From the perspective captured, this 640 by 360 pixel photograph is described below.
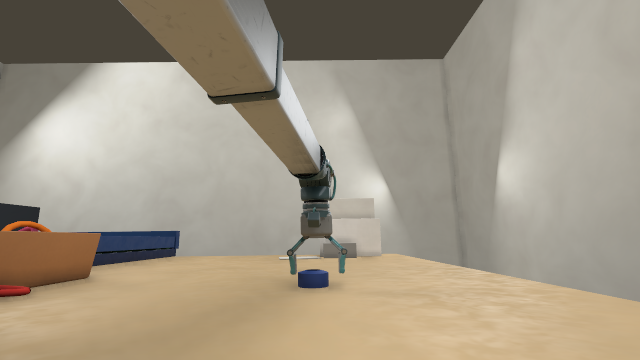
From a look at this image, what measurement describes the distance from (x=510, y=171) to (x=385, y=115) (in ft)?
4.13

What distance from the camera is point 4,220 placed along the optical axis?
2007mm

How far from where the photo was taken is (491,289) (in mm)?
615

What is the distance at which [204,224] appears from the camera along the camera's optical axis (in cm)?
274.0

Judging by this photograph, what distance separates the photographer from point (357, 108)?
2.95 metres

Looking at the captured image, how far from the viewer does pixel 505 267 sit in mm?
2067

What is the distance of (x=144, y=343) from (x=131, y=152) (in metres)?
3.04

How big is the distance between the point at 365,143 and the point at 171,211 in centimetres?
189.4

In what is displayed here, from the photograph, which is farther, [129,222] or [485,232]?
[129,222]

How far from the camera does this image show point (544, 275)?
5.604 feet

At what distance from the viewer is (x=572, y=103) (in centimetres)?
150.6

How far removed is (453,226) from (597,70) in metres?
1.65

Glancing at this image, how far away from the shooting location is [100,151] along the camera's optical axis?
2.87 metres

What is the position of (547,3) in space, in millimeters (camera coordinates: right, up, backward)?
(1243, 965, -1661)

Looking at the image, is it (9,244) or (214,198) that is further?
(214,198)

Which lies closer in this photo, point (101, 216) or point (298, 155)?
point (298, 155)

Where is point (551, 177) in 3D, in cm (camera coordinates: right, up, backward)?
(125.5, 1.4, -164.8)

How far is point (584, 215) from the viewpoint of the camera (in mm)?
1446

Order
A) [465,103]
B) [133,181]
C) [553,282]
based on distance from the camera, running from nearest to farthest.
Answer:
[553,282] → [465,103] → [133,181]

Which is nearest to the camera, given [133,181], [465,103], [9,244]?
[9,244]

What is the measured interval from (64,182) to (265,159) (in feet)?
6.12

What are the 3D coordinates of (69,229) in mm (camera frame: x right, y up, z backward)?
(-2250, -445, -2730)

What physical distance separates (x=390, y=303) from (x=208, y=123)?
2.80m
